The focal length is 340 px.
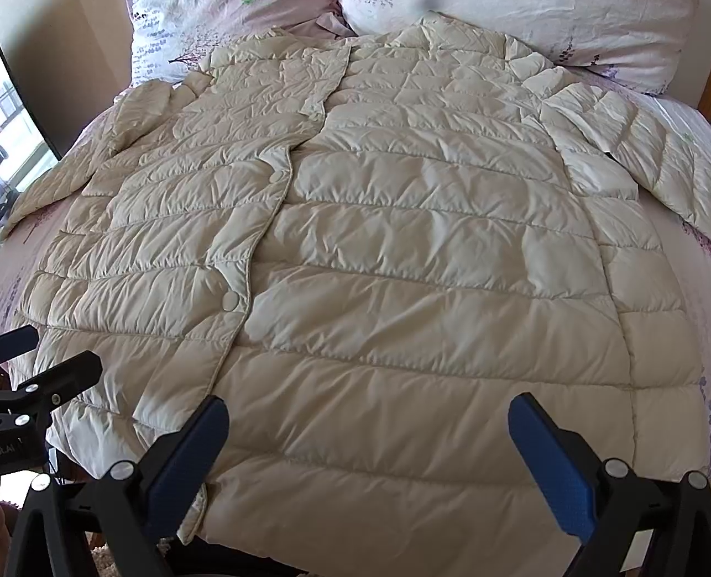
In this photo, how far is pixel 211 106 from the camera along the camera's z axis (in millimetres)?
310

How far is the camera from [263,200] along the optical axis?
0.203 metres

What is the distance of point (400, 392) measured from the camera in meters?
0.134

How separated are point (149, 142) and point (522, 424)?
1.326 feet

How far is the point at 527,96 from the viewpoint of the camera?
0.871 feet

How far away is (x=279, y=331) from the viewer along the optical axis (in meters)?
0.156

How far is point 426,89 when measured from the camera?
0.276 metres

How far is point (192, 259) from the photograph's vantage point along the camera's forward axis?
0.185 metres

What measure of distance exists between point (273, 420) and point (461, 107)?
0.917 feet

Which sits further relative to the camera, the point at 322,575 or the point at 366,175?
the point at 366,175

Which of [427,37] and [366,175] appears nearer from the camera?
[366,175]

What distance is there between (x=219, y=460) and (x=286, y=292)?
0.086 metres

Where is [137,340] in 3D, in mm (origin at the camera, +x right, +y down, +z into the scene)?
(-121, 27, 159)

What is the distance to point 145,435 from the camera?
0.129m

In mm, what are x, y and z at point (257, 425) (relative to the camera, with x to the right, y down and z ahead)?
(-41, 57, 130)

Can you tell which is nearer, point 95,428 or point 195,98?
point 95,428

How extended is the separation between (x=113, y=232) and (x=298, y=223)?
16.3cm

